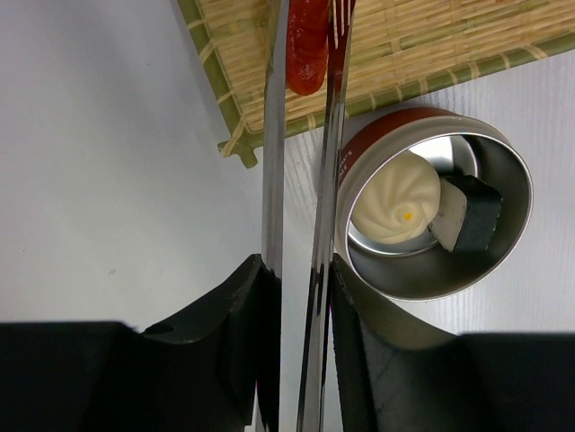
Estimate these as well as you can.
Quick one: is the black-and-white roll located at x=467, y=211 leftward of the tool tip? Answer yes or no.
No

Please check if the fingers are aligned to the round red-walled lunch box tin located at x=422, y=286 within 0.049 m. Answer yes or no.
No

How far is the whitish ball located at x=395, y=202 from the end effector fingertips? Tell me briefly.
roughly 0.083 m

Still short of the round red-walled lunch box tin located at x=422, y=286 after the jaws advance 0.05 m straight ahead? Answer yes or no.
No

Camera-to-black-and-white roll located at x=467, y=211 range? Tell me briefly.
Estimated at 0.204 m.

